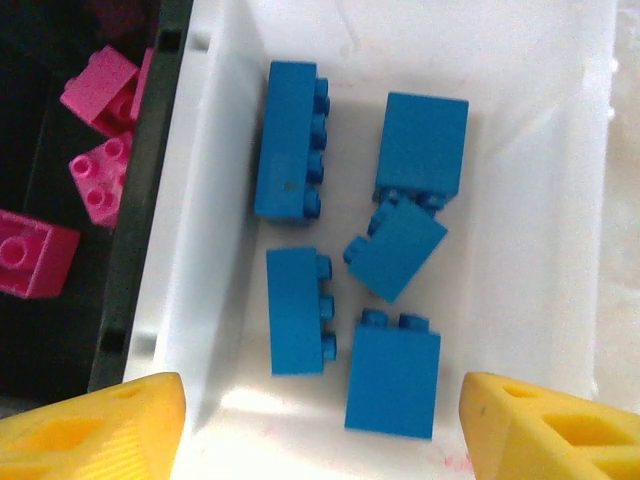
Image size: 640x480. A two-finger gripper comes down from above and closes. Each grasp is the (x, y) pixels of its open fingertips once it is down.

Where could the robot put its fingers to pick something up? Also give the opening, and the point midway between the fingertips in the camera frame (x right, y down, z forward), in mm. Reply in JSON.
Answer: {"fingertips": [[378, 191], [395, 317]], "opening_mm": 52, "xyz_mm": [28, 4, 162]}

